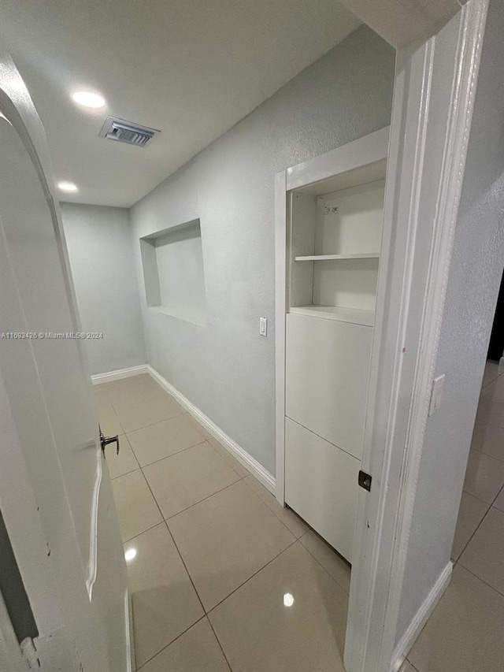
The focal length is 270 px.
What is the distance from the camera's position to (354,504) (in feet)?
4.35

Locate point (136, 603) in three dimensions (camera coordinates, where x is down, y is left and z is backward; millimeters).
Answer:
(1296, 559, -1308)

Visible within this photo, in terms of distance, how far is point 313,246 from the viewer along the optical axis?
147 centimetres

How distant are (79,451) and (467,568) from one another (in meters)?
1.94

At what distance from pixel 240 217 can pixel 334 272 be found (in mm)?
720

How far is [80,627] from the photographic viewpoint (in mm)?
450

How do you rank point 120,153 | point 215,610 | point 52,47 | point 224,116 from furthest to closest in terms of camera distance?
point 120,153 > point 224,116 > point 215,610 > point 52,47

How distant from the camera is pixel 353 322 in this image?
1.16 m

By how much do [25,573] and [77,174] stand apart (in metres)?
2.91

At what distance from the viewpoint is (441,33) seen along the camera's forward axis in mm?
519

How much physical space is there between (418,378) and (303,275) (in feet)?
2.95

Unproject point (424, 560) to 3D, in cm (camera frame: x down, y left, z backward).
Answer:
(90, -70, -109)

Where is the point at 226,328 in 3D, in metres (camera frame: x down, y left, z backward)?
(-0.06, 0.20, -2.12)

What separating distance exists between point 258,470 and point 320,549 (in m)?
0.63

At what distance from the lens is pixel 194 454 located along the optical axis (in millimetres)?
2346

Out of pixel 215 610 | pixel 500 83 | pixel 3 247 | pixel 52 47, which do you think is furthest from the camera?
pixel 215 610

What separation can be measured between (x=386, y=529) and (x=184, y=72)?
194 cm

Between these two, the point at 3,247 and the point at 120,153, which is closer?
the point at 3,247

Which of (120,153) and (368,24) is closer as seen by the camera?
(368,24)

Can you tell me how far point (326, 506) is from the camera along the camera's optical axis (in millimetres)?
1496

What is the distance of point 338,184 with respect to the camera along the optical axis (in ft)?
4.07

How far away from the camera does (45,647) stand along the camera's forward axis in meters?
0.35
